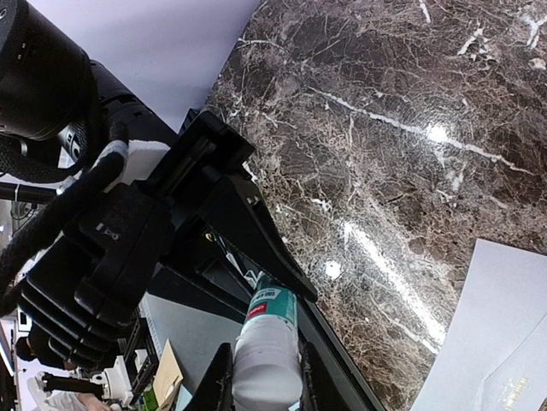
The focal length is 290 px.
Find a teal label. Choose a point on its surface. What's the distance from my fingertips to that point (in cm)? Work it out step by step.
Where the fingertips would meet: at (266, 355), depth ~ 9.4 cm
Teal label: at (272, 300), depth ~ 12.3 cm
Forward = object depth - fingertip depth = 12.3 - 9.4 = 2.9 cm
Right of the fingertips ~ 0.3 cm
Down from the fingertips ~ -1.1 cm
Straight-line distance = sqrt(forward**2 + right**2 + down**2) = sqrt(2.9**2 + 0.3**2 + (-1.1)**2) = 3.1 cm
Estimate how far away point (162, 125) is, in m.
0.150
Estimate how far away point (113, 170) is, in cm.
7.3
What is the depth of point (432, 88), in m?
0.233
